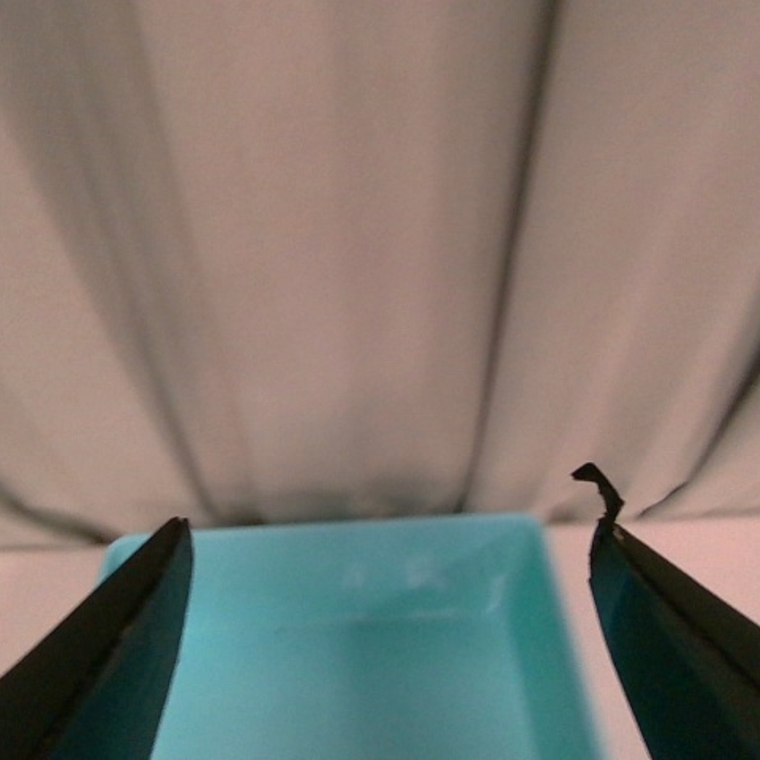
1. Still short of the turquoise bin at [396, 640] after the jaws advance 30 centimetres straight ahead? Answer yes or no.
no
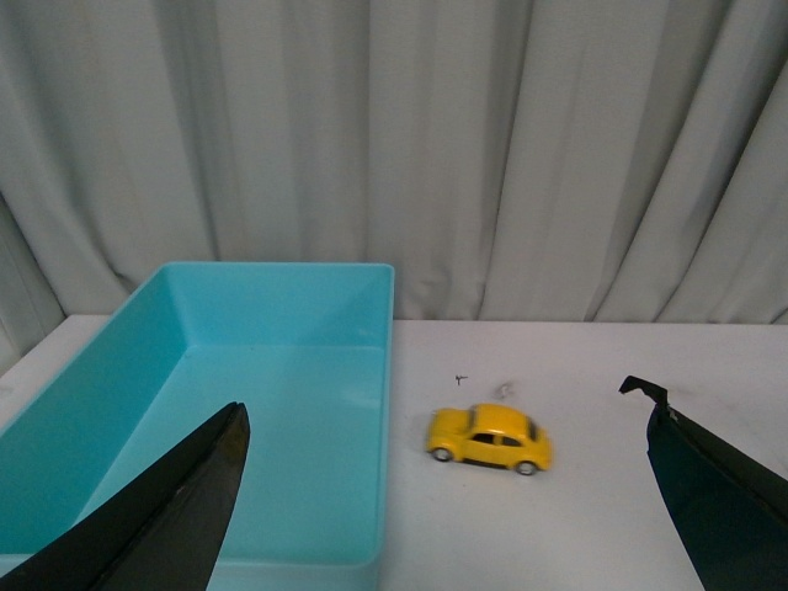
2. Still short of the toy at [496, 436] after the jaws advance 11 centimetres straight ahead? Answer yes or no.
yes
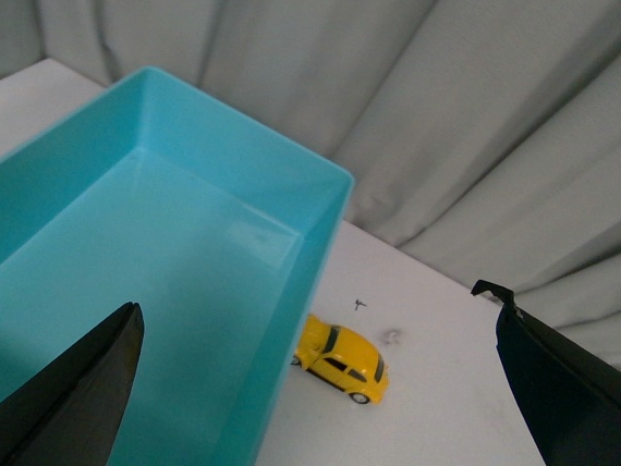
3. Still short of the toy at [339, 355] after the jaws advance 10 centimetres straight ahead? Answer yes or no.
yes
